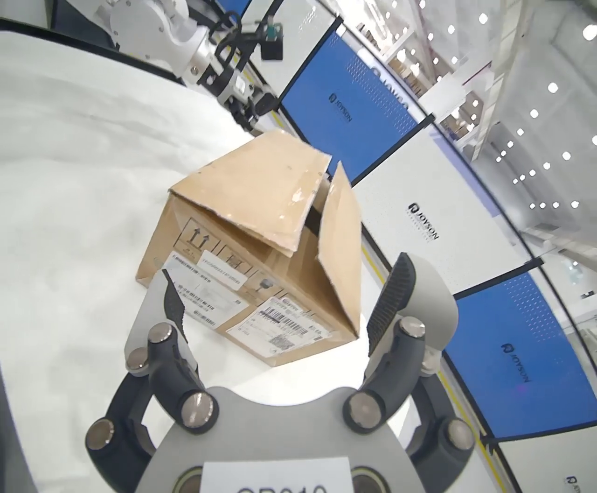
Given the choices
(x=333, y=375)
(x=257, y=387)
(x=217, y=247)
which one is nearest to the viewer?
(x=217, y=247)

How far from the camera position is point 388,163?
7.375 ft

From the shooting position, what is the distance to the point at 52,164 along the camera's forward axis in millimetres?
284

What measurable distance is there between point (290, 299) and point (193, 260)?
11.0cm

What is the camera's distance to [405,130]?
208.6 centimetres

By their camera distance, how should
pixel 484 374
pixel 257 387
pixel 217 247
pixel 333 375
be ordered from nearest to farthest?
pixel 217 247 < pixel 257 387 < pixel 333 375 < pixel 484 374

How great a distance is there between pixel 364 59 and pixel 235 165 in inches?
109.05

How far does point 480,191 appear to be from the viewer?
6.009 ft

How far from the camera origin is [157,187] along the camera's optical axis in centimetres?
37.6

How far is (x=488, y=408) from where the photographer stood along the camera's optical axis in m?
2.017

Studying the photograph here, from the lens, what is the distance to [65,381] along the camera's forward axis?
202 mm

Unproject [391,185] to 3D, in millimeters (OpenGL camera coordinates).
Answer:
(1025, 643, -2268)

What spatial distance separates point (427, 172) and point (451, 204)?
1.174ft

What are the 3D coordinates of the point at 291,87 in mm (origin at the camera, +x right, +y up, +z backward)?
(17, 2019, -2732)

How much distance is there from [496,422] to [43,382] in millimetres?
3201

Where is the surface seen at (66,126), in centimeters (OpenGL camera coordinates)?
(-34.4, 19.2, -32.5)

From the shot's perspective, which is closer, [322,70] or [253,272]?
[253,272]

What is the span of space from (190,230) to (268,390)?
251 millimetres

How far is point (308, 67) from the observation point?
100.06 inches

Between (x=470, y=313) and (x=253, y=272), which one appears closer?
(x=253, y=272)

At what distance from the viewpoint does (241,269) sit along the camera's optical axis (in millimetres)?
230

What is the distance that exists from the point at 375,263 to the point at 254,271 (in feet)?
7.536
